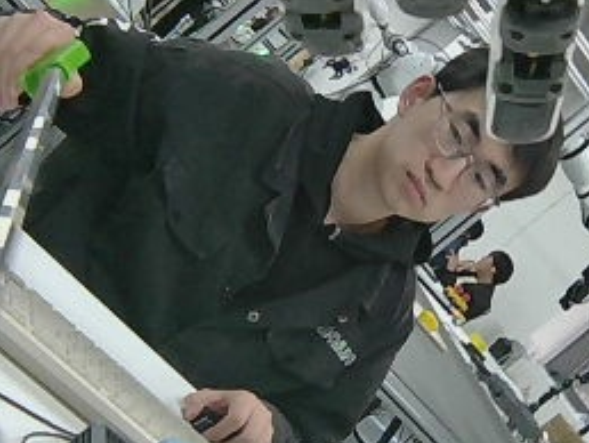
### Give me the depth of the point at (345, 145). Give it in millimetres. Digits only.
1283

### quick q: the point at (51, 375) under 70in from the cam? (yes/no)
yes

